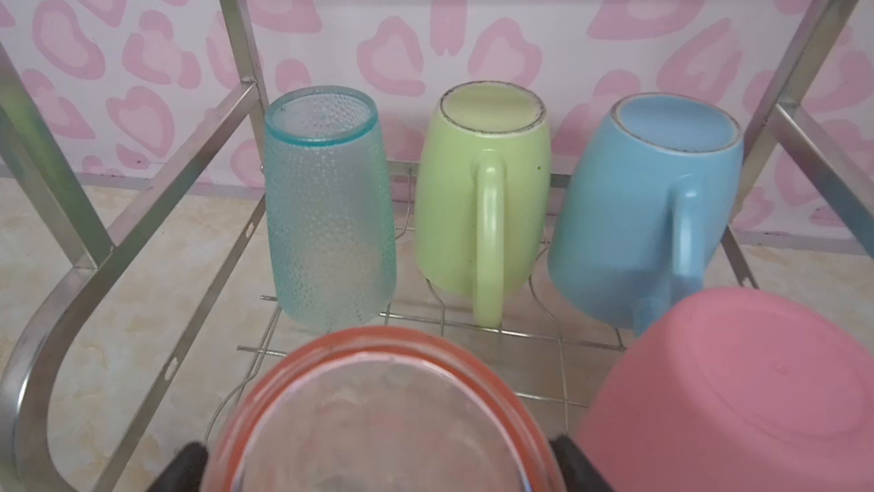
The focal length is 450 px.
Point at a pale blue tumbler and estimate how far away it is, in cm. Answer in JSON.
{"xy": [332, 247], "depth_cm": 23.7}
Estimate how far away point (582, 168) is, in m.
0.246
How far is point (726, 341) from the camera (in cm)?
13.9
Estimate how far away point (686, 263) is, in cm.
20.2
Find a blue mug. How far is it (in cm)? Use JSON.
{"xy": [650, 197], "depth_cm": 21.3}
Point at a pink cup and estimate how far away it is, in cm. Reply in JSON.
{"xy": [744, 429], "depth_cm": 12.2}
